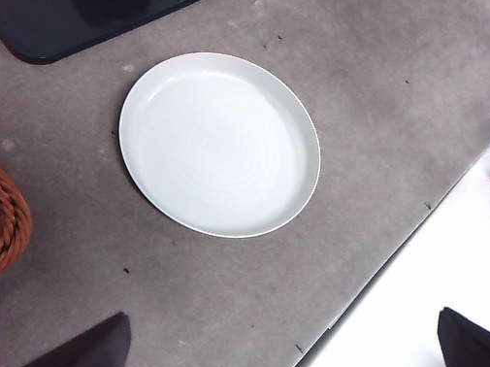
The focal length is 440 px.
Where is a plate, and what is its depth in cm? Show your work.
Location: (218, 142)
Endpoints: (147, 72), (292, 217)
Size in the image = √((292 - 147)² + (217 - 72)²) = 205 px
True size ≈ 18.8 cm
Depth = focal length × true size / size in the image = 440 × 18.8 / 205 = 40.4 cm
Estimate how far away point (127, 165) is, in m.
0.366
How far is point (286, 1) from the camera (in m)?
0.514
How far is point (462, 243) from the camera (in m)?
0.489
